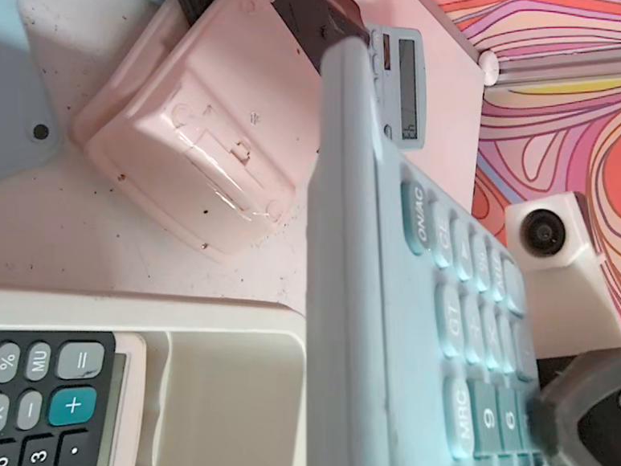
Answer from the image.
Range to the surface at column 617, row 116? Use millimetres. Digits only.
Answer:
728
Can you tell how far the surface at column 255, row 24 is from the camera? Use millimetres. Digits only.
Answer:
355
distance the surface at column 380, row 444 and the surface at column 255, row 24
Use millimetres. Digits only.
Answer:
317
